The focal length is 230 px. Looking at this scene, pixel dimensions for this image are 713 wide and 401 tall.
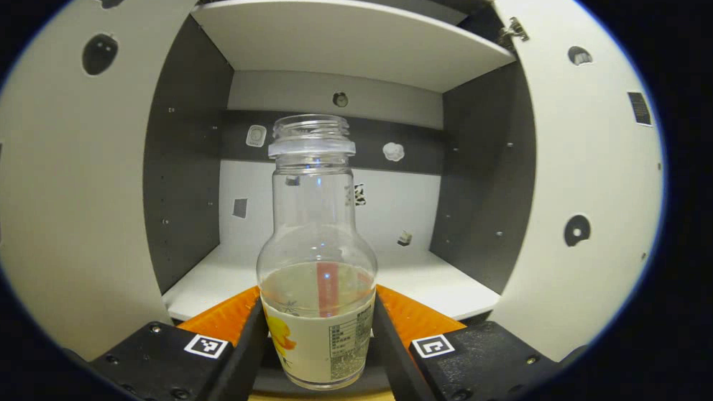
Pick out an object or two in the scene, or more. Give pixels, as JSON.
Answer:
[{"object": "clear glass bottle", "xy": [316, 261]}]

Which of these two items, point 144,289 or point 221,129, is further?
point 221,129

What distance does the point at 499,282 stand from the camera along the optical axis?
0.285 metres

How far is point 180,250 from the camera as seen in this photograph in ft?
0.797

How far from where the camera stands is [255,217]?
417 mm

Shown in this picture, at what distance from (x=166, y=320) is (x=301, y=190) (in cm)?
25.9

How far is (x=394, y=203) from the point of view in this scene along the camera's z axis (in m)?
0.476

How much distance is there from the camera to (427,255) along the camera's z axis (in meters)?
0.493

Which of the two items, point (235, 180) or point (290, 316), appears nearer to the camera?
point (290, 316)

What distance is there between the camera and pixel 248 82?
1.198 feet

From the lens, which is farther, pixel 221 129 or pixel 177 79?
pixel 221 129

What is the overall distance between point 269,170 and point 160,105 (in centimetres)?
25.6

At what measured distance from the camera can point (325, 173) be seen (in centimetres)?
9.5

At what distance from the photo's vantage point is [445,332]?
0.293 ft

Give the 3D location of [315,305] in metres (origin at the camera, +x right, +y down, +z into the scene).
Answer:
(-0.016, 0.052, 0.090)

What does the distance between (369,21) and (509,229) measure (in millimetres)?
383

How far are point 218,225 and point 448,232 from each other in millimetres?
472

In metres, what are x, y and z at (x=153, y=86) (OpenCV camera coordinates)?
(-0.181, -0.118, 0.122)
